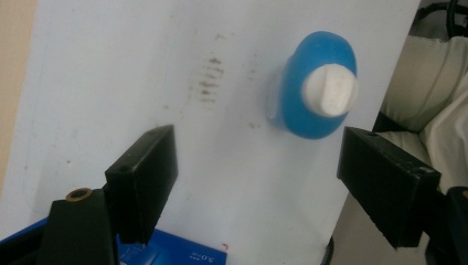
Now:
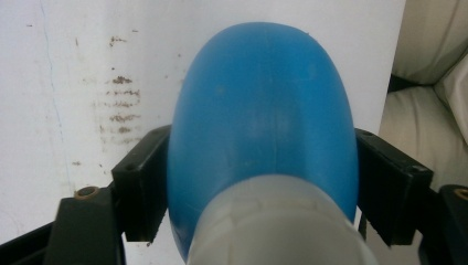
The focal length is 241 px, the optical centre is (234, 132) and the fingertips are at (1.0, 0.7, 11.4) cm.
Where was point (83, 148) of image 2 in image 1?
[173, 98]
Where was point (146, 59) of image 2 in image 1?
[234, 52]
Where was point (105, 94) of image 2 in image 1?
[201, 67]
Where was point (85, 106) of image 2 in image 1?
[186, 71]
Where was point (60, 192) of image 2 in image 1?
[146, 124]
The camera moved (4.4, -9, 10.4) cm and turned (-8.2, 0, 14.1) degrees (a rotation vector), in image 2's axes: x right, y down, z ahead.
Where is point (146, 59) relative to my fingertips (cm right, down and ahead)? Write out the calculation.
Match in image 1: (234, 52)
Lens distortion: small
Corrected for the turn = (234, 52) rotated by (8.2, 0, -14.1) degrees = (209, 14)
Parallax in x = 209 - 146 = 63 px
Pixels from centre = 209 - 234 = -25 px
Depth = (focal length · move right - pixels from centre · move ahead) / parallax = (241 · 4.4 - (-25) · 10.4) / 63 = (1060.4 - (-260)) / 63 = 1320.4 / 63 = 21.0 cm
Right of the camera = (x - centre x) · depth / focal length = (146 - 234) · 21.0 / 241 = -7.7 cm
Down from the camera = (y - centre y) · depth / focal length = (59 - 132) · 21.0 / 241 = -6.4 cm
From the fingertips = (right, down, depth) - fingertips = (-7.7, -6.4, 21.0) - (1.0, 0.7, 11.4) = (-8.7, -7.1, 9.6) cm
Between the fingers? no
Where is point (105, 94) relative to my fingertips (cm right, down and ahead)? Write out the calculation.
Match in image 1: (201, 67)
Lens distortion: small
Corrected for the turn = (201, 67) rotated by (8.2, 0, -14.1) degrees = (179, 39)
Parallax in x = 179 - 105 = 74 px
Pixels from centre = 179 - 234 = -55 px
Depth = (focal length · move right - pixels from centre · move ahead) / parallax = (241 · 4.4 - (-55) · 10.4) / 74 = (1060.4 - (-572)) / 74 = 1632.4 / 74 = 22.1 cm
Right of the camera = (x - centre x) · depth / focal length = (105 - 234) · 22.1 / 241 = -11.8 cm
Down from the camera = (y - centre y) · depth / focal length = (94 - 132) · 22.1 / 241 = -3.5 cm
From the fingertips = (right, down, depth) - fingertips = (-11.8, -3.5, 22.1) - (1.0, 0.7, 11.4) = (-12.8, -4.2, 10.7) cm
Between the fingers? no
